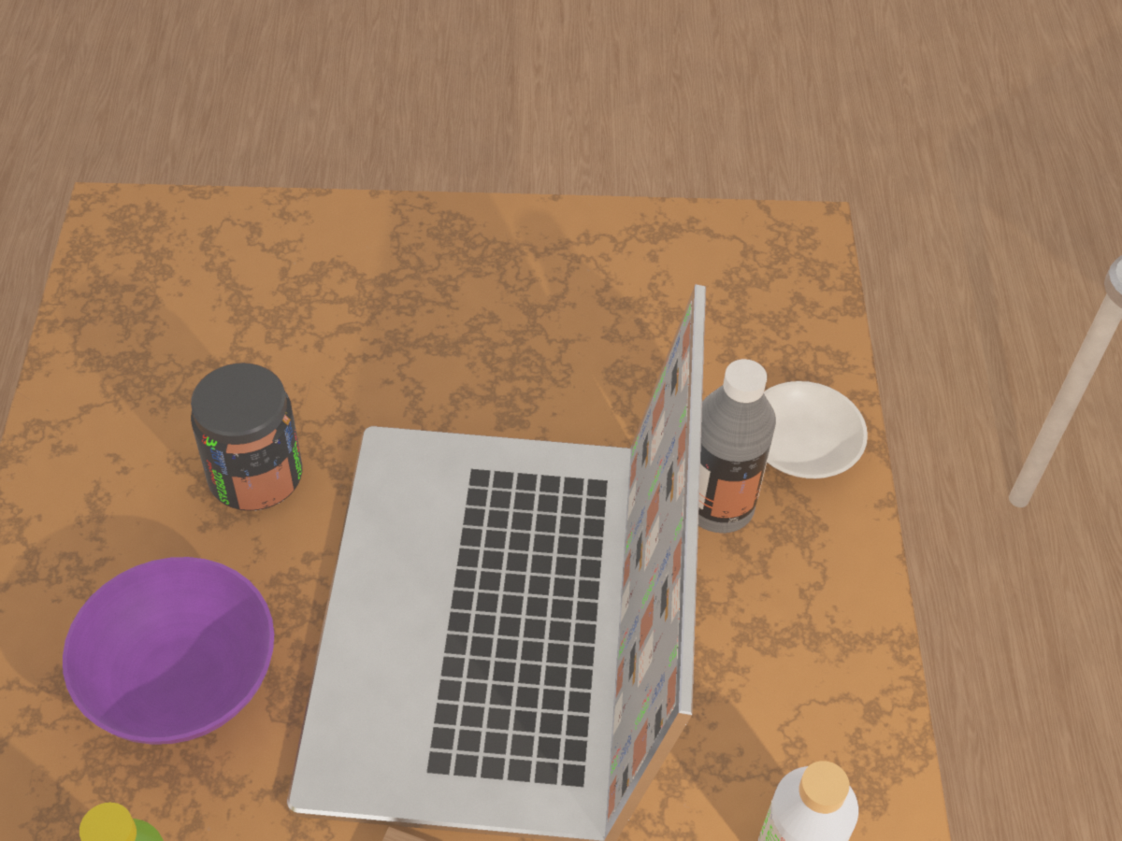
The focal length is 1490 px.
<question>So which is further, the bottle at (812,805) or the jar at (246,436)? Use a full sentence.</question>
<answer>Between the jar at (246,436) and the bottle at (812,805), the one that lies farther from the camera is the jar.</answer>
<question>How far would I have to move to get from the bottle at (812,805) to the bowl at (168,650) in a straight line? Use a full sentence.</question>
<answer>The Euclidean distance from the bottle at (812,805) to the bowl at (168,650) measures 486 mm.</answer>
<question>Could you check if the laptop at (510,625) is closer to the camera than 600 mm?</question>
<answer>Nope</answer>
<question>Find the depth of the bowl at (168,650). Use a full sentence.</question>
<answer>The distance between the lens and the bowl at (168,650) is 1110 mm.</answer>
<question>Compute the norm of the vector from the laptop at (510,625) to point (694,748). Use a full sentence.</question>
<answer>distance from the laptop at (510,625) to point (694,748) is roughly 163 mm</answer>
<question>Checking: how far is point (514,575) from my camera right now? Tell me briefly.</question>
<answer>Point (514,575) has a depth from the camera of 1148 mm.</answer>
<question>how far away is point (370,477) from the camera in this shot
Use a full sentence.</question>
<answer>Seen from the camera, point (370,477) lies at a depth of 1200 mm.</answer>
